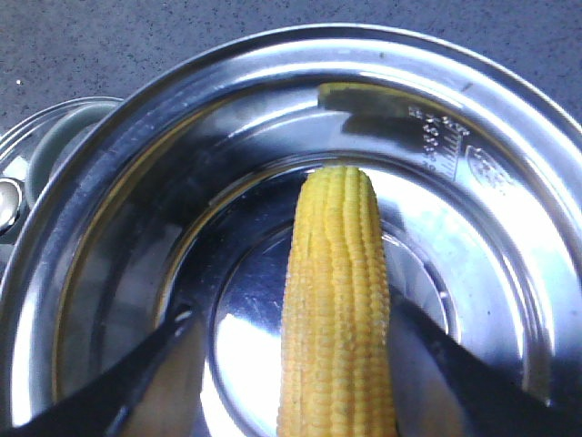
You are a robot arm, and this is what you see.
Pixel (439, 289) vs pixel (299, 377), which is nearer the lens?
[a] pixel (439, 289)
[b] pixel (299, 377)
b
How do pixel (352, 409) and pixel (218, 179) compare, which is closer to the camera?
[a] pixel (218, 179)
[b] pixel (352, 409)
b
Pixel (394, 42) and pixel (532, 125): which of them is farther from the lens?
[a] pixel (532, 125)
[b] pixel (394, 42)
b
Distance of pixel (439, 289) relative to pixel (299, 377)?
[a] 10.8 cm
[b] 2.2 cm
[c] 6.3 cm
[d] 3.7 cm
a
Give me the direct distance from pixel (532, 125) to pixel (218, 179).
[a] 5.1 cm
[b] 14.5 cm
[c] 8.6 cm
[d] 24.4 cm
b
